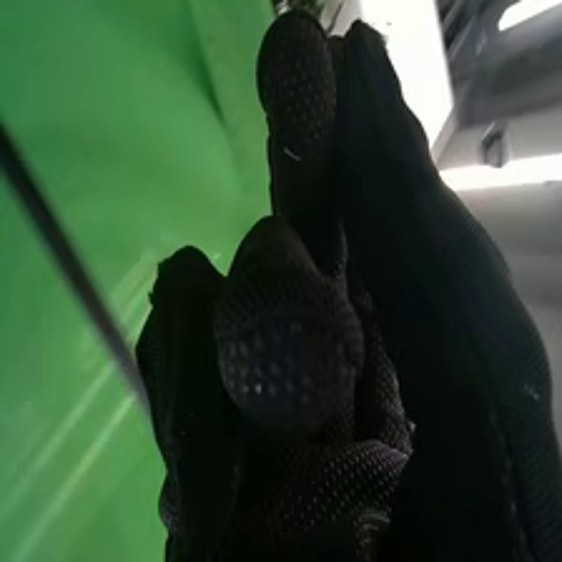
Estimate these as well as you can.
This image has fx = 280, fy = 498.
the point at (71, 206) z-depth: 0.900 meters.
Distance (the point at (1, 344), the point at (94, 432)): 0.307 meters.
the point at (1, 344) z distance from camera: 0.877 meters.
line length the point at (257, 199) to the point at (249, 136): 0.155 meters.
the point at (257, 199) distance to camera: 1.261 meters.
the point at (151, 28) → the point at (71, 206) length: 0.434 meters.
